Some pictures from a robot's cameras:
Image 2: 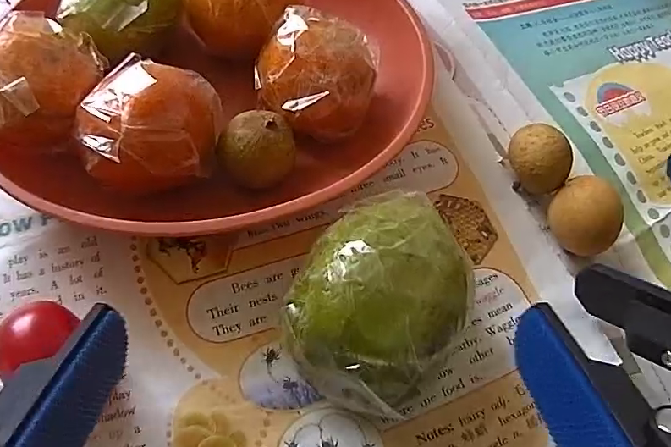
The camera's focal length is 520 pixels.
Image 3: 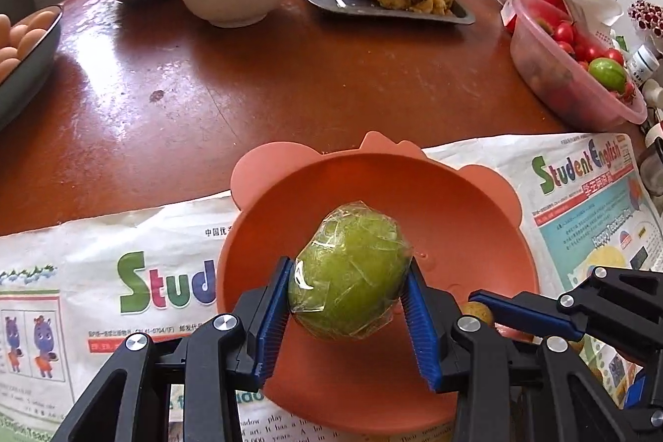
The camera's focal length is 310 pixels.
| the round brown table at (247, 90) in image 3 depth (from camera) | 0.201 meters |
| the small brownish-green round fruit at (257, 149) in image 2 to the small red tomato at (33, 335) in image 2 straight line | 0.079 meters |
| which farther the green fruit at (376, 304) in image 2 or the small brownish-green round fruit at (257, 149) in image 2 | the small brownish-green round fruit |
